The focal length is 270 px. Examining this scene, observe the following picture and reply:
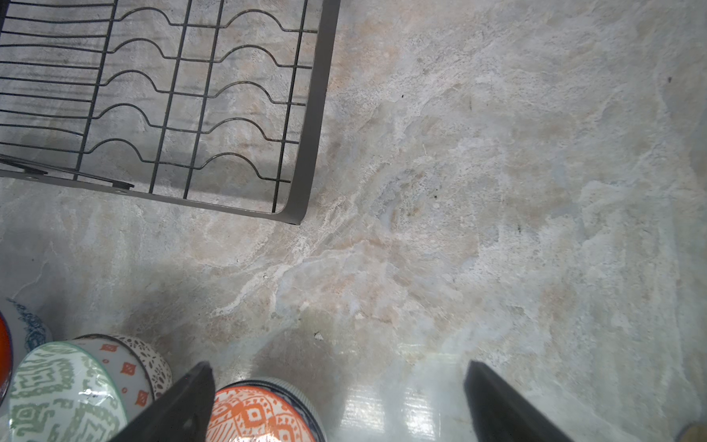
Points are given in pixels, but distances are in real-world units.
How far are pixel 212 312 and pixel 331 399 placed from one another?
140 millimetres

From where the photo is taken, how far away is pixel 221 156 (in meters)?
0.275

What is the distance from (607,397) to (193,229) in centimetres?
40.2

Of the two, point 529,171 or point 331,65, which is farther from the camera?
point 331,65

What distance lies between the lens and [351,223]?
0.262m

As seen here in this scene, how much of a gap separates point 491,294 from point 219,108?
322 mm

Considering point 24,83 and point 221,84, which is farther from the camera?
point 24,83

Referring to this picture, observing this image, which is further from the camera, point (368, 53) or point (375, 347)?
point (368, 53)

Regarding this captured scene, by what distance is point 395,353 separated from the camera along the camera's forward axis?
0.803ft

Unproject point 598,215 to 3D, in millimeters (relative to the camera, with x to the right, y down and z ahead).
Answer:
(216, -5, 247)

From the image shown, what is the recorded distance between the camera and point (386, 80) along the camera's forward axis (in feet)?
0.905

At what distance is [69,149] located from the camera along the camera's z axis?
29.0 cm

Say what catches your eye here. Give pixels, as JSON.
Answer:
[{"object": "dish rack", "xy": [310, 109]}]

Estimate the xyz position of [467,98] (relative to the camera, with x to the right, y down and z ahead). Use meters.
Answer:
(0.111, -0.112, 0.268)

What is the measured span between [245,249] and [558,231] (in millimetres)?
295

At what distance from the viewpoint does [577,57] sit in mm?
265

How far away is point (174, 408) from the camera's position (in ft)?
0.224

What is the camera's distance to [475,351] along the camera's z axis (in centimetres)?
24.1
